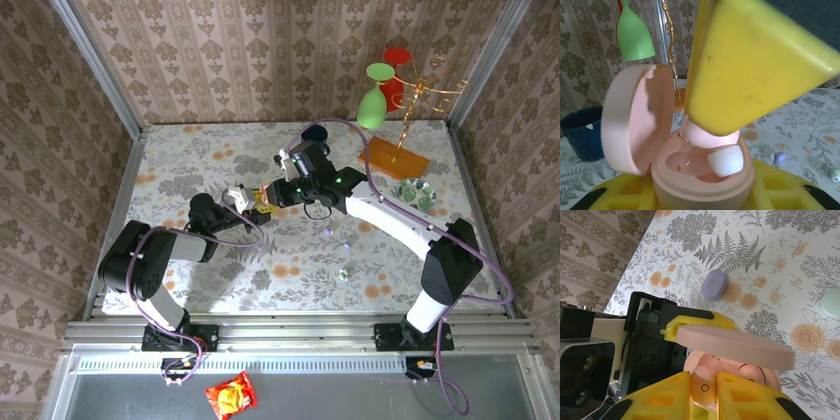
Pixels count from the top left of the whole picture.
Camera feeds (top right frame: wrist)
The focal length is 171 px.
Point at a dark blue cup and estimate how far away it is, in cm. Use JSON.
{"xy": [580, 135], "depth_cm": 31.3}
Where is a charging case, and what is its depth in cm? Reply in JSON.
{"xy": [705, 182], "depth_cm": 5.2}
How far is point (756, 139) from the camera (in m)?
0.37
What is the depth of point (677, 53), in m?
0.82
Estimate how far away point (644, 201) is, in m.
0.05
